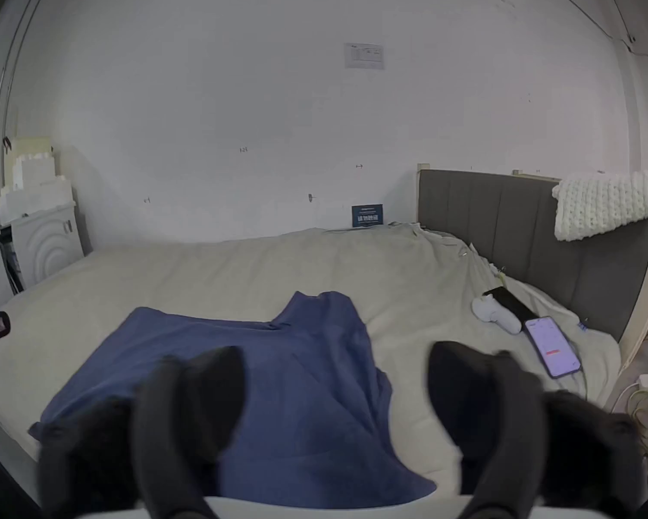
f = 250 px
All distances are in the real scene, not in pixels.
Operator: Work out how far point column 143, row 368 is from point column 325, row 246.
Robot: Roughly 79.1cm
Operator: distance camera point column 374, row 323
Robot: Roughly 51.5cm
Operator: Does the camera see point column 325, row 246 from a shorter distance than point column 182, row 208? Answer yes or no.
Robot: Yes
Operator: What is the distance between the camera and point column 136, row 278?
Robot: Roughly 77.7cm
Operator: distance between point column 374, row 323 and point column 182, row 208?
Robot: Roughly 121.9cm
